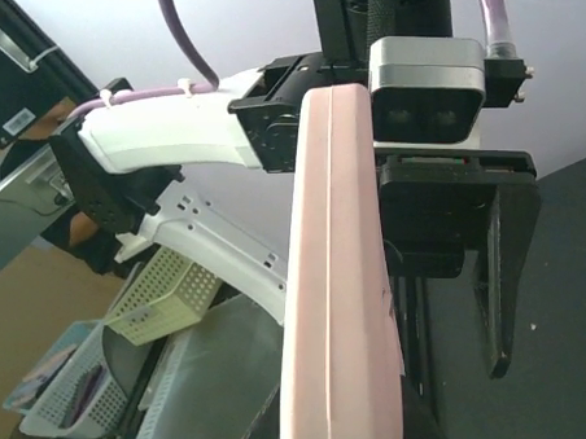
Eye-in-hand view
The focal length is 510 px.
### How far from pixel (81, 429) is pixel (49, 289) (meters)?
2.477 meters

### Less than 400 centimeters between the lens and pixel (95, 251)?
Yes

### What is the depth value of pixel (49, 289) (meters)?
3.250 meters

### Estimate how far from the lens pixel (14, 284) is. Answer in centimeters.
319.2 centimeters

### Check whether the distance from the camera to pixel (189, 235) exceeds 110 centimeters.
No

